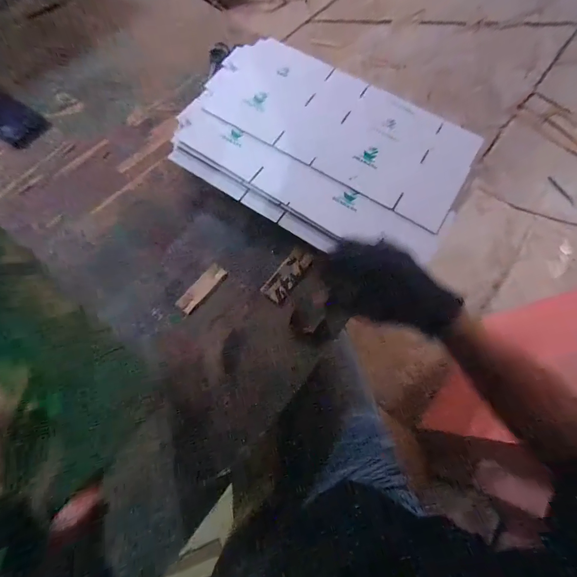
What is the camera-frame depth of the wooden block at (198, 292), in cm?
49.9
